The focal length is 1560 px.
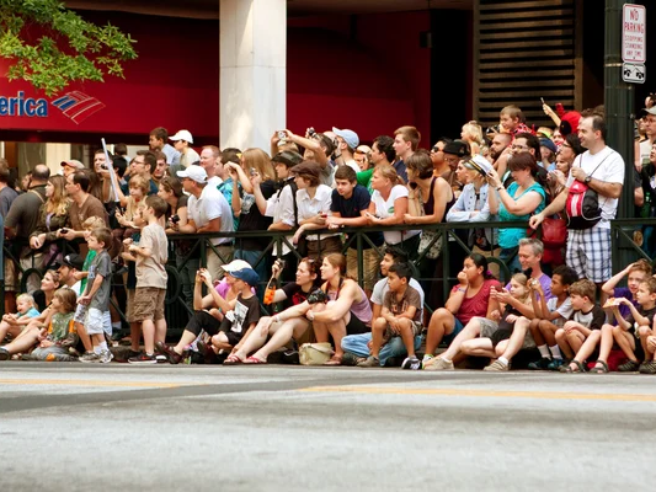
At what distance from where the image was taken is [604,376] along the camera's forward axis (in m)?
12.3

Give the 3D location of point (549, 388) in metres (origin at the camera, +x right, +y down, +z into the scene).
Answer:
(1.55, 0.99, 10.88)

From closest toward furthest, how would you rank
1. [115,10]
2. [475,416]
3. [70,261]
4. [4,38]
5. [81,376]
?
[475,416] → [81,376] → [70,261] → [4,38] → [115,10]

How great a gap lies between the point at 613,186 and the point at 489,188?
4.78 ft

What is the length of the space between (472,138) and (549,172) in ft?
7.46

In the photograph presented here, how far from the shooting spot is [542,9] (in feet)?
80.4

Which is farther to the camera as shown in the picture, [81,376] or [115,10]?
[115,10]

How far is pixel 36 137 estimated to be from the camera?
27939 millimetres

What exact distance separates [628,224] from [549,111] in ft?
13.6

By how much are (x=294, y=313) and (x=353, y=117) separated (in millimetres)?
15907

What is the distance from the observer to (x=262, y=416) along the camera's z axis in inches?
359

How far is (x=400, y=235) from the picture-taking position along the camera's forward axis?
1555 centimetres

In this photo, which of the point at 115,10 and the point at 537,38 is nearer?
the point at 537,38

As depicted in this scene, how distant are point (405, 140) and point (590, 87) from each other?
8788 millimetres

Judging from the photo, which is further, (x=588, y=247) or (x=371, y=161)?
(x=371, y=161)

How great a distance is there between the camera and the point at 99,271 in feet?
54.0

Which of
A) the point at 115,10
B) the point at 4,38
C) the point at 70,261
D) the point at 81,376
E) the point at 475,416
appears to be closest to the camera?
the point at 475,416

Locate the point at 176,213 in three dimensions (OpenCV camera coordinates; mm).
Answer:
(-1696, -365, 17454)

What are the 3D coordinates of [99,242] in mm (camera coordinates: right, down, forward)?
(-2432, -33, 16554)

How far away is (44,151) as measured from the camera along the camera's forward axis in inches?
1136

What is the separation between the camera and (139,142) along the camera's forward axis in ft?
96.7

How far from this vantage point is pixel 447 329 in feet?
47.4

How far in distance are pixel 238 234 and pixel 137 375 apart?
13.1ft
